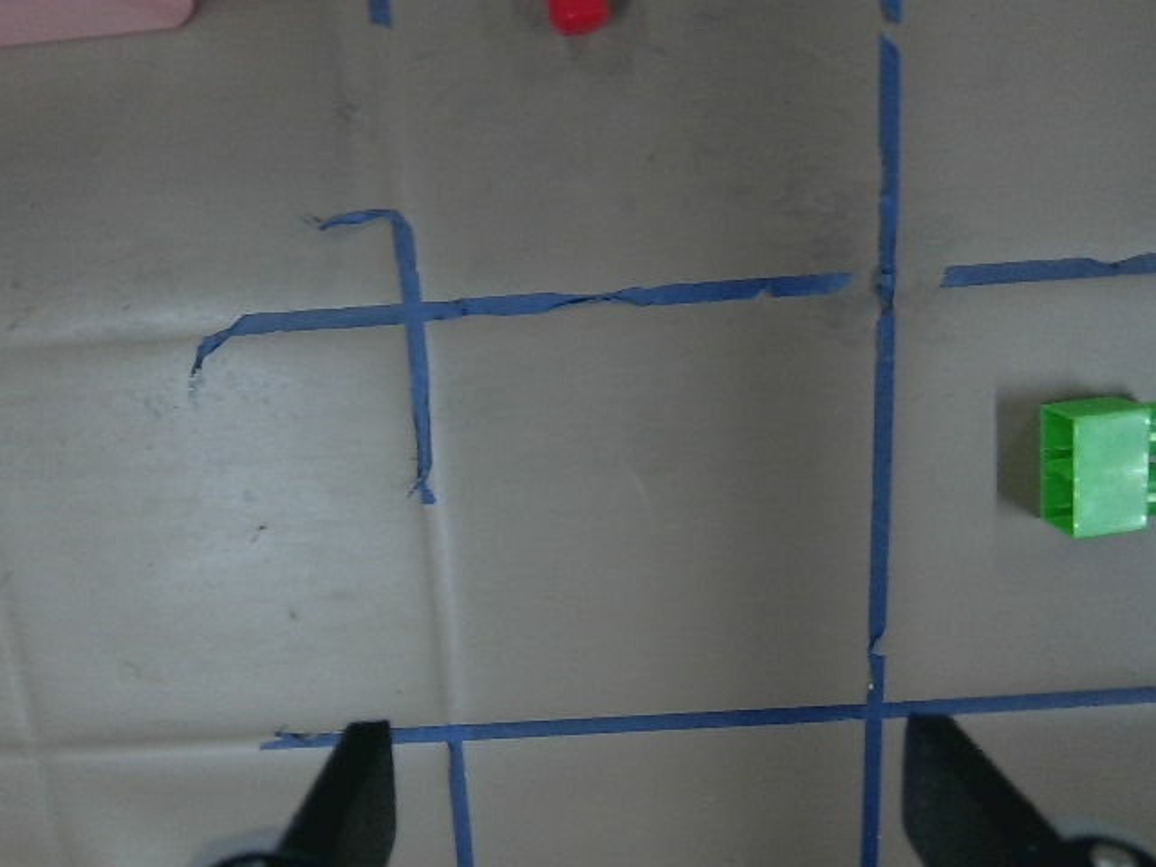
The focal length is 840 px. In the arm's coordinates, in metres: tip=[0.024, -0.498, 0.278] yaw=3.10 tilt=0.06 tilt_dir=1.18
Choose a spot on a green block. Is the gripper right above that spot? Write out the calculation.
Green block: pixel (1093, 441)
Spot straight below the gripper: (616, 452)
Gap right in the picture: about 0.231 m
Gap up in the picture: about 0.007 m
Picture right, in the arm's axes = (cos(yaw), sin(yaw)) = (cos(3.10), sin(3.10)) = (-0.999, 0.042)
Picture up, in the arm's axes = (-sin(yaw), cos(yaw)) = (-0.042, -0.999)
Move = gap right * picture right + gap up * picture up = 0.231 * (-0.999, 0.042) + 0.007 * (-0.042, -0.999) = (-0.231, 0.003) m
New position = tip + move = (0.024, -0.498) + (-0.231, 0.003) = (-0.207, -0.495) m
Length of the move = sqrt((-0.231)^2 + 0.003^2) = 0.231 m
Lined up (within 0.02 m)? 0.231 >= 0.02, so no
